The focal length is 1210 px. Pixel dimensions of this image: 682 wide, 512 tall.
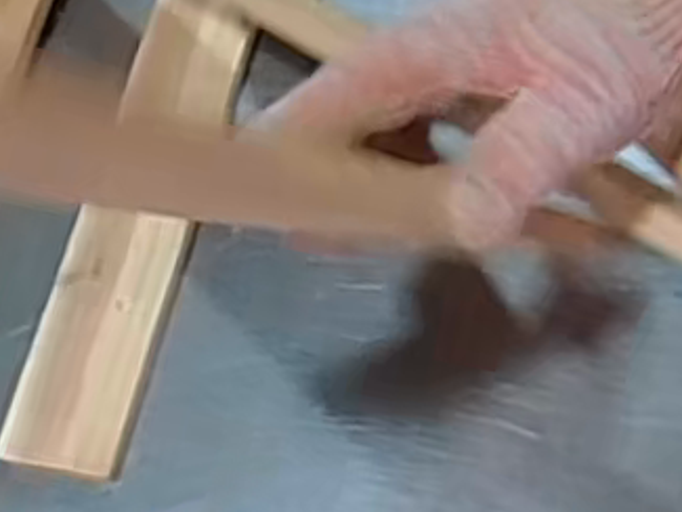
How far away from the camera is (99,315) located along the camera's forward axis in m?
0.629

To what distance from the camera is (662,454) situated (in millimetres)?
588

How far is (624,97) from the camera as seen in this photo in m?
0.366

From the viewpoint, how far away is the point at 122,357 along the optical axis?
0.618m

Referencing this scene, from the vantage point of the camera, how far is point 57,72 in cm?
70.7

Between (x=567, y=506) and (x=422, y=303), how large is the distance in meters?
0.124

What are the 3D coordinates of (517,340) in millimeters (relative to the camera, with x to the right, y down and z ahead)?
(90, 43, 620)

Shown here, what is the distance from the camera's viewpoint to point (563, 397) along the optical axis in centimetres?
60.5

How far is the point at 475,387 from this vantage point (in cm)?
61.2

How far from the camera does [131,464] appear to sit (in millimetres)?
608

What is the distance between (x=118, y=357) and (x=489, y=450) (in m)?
0.190

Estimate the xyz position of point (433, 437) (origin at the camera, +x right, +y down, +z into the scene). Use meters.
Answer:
(0.046, 0.088, 0.601)

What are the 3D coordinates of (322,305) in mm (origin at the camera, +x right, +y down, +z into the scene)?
(-9, 25, 632)

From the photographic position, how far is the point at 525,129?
0.358m

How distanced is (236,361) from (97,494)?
0.298 ft

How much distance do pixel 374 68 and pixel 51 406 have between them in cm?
31.2

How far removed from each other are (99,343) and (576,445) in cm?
24.3
